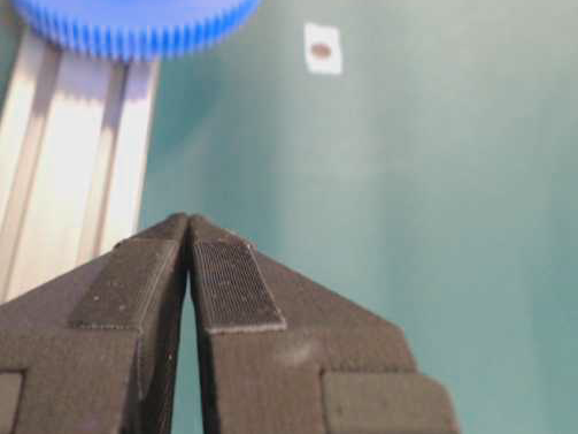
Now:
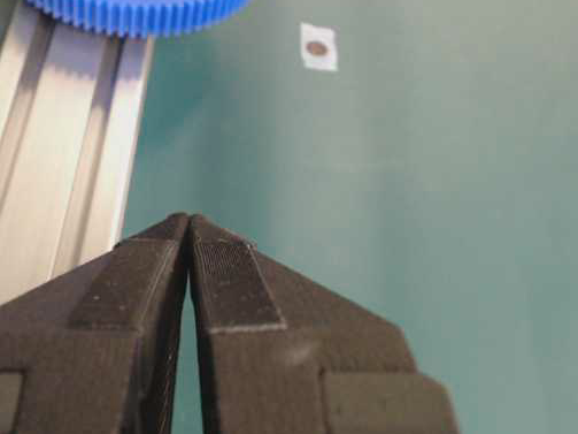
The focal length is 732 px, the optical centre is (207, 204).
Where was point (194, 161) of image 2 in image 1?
[203, 173]
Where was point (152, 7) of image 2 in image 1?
[154, 31]
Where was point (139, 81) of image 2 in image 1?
[146, 100]
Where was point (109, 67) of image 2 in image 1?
[116, 90]
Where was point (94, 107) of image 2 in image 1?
[104, 128]
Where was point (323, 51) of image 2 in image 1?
[327, 53]
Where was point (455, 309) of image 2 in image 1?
[457, 308]
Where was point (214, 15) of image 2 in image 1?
[215, 34]
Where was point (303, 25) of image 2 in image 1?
[307, 26]
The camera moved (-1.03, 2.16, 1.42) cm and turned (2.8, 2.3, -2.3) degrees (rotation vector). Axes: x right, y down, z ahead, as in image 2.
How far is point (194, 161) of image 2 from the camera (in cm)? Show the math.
Match in image 1: (203, 173)
Lens distortion: small
With the camera's turn undone = (203, 173) rotated by (-2.8, -2.3, 2.3) degrees = (174, 208)
Parallax in y = 208 − 161 = 47 px
Pixels from centre = 208 − 204 = 4 px
Depth = (focal length × move down − pixels from centre × move ahead) / parallax = (732 × 2.16 − 4 × 1.42) / 47 = (1581.12 − 5.68) / 47 = 1575.44 / 47 = 33.5 cm
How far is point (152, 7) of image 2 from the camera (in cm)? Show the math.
Match in image 1: (154, 31)
Lens distortion: small
With the camera's turn undone = (154, 31) rotated by (-2.8, -2.3, 2.3) degrees = (131, 65)
Parallax in y = 65 − 7 = 58 px
Pixels from centre = 65 − 204 = -139 px
Depth = (focal length × move down − pixels from centre × move ahead) / parallax = (732 × 2.16 − (-139) × 1.42) / 58 = (1581.12 − (-197.38)) / 58 = 1778.5 / 58 = 30.7 cm
